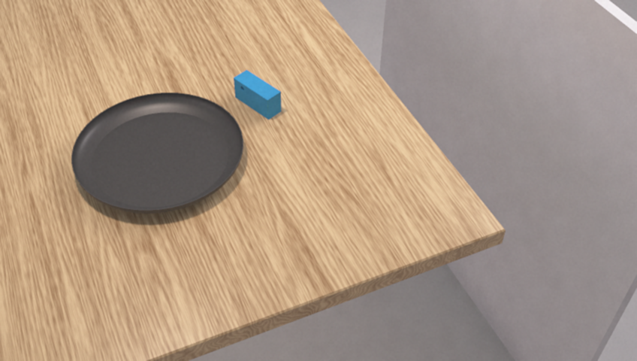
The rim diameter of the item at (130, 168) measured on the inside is 23.1cm.
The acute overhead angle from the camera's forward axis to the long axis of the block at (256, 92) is 47 degrees.
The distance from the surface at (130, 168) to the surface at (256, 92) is 21.2cm.
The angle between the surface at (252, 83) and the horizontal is 0 degrees.
